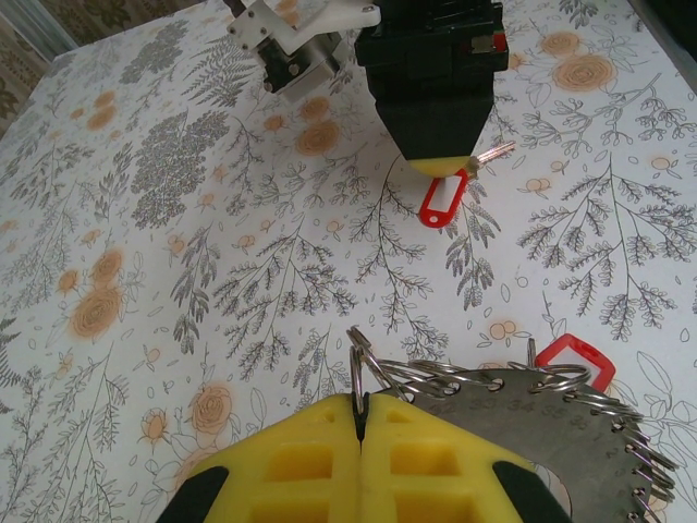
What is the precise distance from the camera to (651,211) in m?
0.230

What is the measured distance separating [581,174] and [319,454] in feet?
0.821

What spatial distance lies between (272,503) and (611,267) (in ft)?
0.727

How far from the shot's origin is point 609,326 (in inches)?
8.14

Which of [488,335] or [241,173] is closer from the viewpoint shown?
[488,335]

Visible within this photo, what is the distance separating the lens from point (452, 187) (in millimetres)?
279

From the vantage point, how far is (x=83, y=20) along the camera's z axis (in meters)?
0.662

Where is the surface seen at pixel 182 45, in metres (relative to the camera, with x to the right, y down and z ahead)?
(-0.213, -0.272, 0.528)

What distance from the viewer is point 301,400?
235mm

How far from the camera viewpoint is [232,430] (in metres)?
0.237

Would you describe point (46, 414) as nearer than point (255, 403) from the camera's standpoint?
No

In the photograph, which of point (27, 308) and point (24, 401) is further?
point (27, 308)

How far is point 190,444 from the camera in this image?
0.790 ft

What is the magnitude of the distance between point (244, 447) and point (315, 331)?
0.186 metres

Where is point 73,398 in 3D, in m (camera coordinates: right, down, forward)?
(-0.189, 0.092, 0.284)

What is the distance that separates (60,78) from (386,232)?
58.8cm

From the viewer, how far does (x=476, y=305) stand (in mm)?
233

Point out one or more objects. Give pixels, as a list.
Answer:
- keyring [545,428]
